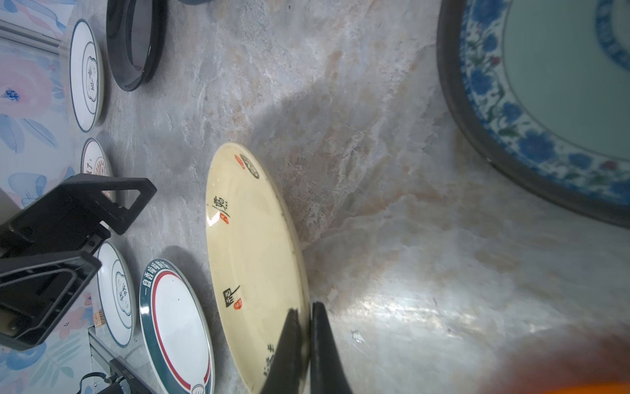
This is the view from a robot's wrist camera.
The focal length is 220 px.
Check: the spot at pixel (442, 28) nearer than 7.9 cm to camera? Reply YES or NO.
NO
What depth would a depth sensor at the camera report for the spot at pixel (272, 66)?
17.9 cm
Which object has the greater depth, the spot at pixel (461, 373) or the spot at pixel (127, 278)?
the spot at pixel (127, 278)
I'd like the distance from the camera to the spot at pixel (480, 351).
11.5 cm
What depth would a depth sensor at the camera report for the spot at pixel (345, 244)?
15.4 cm
